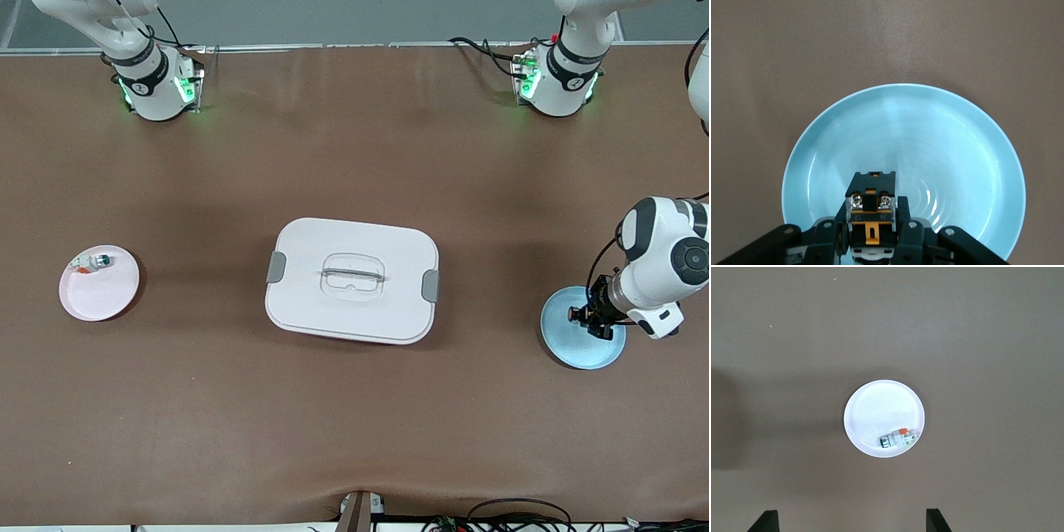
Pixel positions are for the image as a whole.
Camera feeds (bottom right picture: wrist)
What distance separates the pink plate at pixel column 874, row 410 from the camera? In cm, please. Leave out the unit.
58.1
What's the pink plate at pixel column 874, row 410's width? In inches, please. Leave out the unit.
7.4
